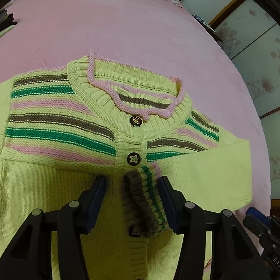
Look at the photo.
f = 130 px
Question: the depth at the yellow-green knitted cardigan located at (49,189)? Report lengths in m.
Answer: 0.085 metres

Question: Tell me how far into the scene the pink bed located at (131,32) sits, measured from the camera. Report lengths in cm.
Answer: 20.3 centimetres

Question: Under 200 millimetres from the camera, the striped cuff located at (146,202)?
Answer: Yes

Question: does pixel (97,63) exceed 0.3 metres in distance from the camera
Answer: No

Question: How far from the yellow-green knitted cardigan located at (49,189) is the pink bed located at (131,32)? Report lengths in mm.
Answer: 290 millimetres

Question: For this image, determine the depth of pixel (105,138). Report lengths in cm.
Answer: 11.7 centimetres

